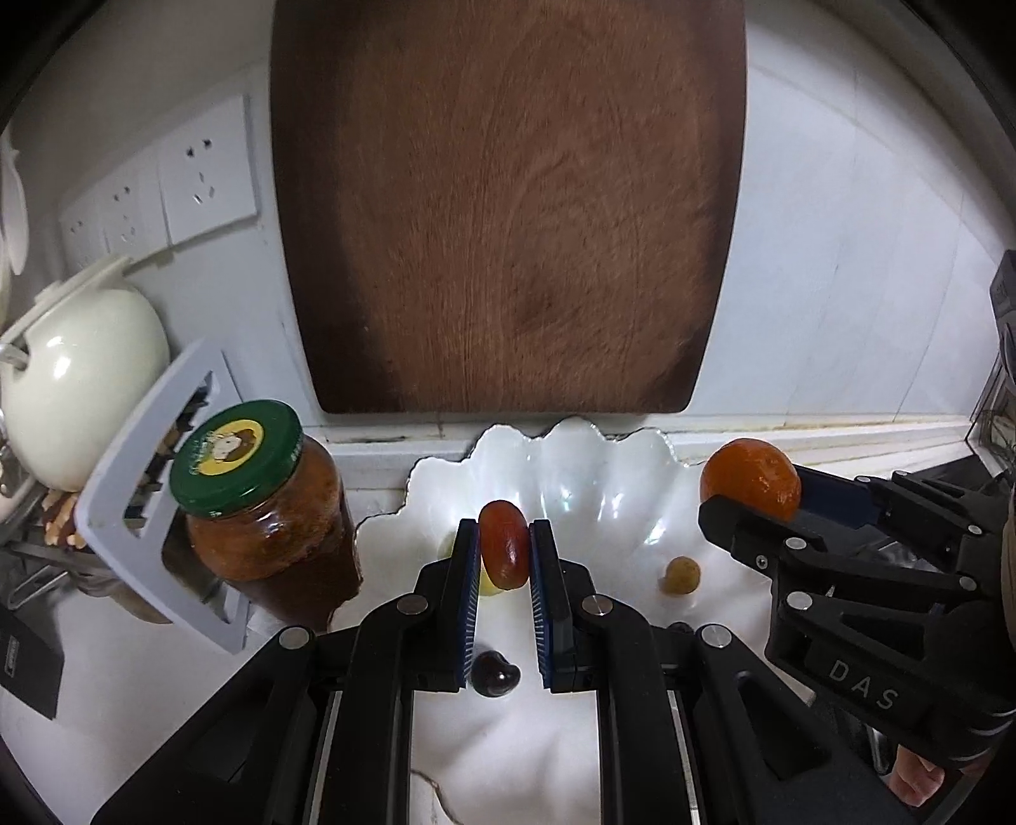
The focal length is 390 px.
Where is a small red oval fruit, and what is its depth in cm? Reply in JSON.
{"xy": [503, 549], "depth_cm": 10.9}
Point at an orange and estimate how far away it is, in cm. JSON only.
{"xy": [750, 478], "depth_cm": 12.2}
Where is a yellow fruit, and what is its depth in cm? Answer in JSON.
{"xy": [681, 575], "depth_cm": 23.5}
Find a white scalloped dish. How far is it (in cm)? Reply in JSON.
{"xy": [571, 469], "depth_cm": 29.9}
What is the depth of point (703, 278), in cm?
20.1
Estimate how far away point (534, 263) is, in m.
0.201
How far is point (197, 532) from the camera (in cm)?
15.4
